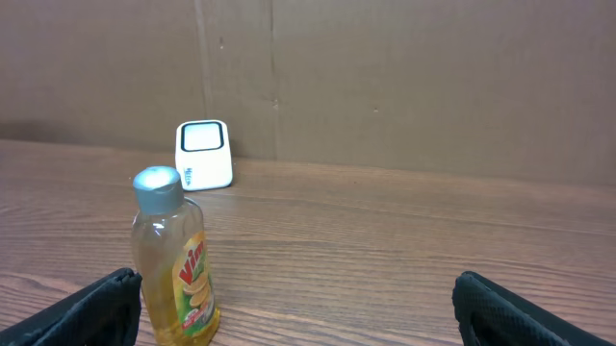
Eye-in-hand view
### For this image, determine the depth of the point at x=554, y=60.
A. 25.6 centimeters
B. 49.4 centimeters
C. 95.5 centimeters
B. 49.4 centimeters

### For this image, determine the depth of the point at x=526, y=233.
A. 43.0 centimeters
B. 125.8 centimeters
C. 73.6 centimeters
A. 43.0 centimeters

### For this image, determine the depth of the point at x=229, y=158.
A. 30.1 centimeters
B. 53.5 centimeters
B. 53.5 centimeters

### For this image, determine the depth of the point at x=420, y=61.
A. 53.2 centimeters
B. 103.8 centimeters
A. 53.2 centimeters

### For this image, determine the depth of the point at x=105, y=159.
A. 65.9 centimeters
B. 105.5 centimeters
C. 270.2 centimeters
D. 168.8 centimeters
A. 65.9 centimeters

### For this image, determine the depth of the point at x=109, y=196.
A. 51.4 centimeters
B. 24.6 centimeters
A. 51.4 centimeters

